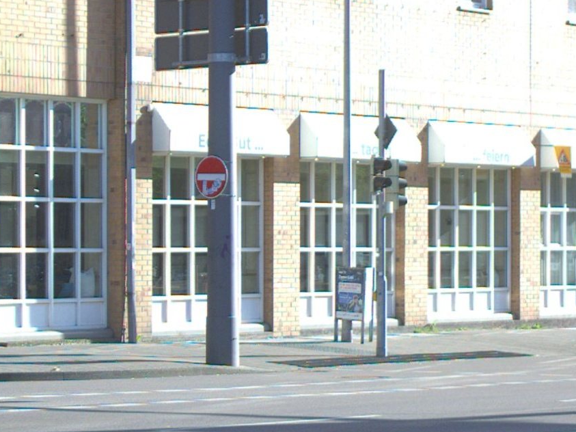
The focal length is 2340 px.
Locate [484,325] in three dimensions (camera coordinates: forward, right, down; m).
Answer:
(44.78, 3.73, 2.08)

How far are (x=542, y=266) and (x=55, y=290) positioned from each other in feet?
31.7

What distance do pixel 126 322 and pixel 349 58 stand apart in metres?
7.09

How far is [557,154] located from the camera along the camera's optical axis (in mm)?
46584

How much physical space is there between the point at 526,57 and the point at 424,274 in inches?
210

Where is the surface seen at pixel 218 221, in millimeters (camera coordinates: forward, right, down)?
(39206, -1157, 95)

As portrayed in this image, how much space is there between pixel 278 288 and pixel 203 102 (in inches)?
149

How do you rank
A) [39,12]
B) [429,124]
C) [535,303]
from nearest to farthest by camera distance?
[39,12]
[429,124]
[535,303]

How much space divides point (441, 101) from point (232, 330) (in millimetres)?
7261

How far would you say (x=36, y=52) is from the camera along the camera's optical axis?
118 ft

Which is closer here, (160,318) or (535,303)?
(160,318)

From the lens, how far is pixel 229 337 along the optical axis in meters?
39.2

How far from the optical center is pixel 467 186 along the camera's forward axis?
47.7 metres

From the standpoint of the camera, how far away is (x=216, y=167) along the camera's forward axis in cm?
3946

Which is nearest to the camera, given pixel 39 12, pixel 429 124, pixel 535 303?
pixel 39 12

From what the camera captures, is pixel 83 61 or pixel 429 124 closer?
pixel 83 61

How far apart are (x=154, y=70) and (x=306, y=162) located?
164 inches

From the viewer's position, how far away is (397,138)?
4227 cm

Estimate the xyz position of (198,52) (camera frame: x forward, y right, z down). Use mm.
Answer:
(34488, -1316, -2379)

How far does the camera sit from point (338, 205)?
1646 inches

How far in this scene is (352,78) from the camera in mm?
41832

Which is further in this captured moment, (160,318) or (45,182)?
(45,182)

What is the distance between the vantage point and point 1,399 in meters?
24.4
